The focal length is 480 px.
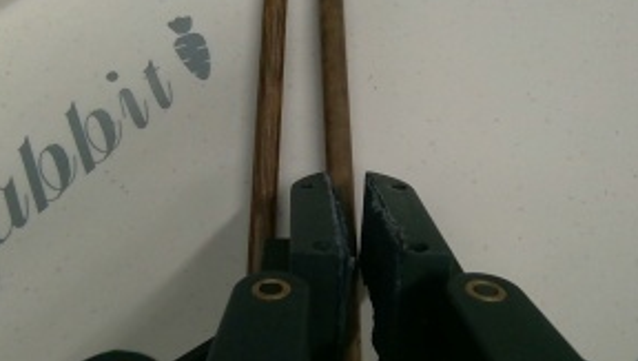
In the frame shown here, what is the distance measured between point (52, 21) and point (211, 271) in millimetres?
81

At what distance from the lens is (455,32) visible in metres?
0.142

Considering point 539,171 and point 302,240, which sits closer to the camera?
point 302,240

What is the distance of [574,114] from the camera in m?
0.137

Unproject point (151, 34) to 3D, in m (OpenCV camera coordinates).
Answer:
(-0.046, -0.040, 0.130)

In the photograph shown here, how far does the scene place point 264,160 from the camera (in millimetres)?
119

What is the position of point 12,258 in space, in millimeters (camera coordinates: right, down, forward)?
(-69, 18, 106)

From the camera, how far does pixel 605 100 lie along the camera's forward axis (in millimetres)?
140

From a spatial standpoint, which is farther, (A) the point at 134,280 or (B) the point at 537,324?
(A) the point at 134,280

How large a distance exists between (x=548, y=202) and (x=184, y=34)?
107 millimetres

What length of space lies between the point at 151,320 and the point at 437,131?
85mm

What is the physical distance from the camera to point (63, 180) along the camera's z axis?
4.47 inches

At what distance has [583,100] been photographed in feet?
0.456

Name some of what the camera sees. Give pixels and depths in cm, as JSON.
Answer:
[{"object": "small carrot", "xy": [191, 54], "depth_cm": 12.9}]

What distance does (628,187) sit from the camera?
13.1 centimetres

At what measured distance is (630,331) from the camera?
118 mm

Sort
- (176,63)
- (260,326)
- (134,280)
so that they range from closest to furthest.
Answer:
(260,326) < (134,280) < (176,63)

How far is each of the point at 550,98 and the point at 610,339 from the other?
65 mm
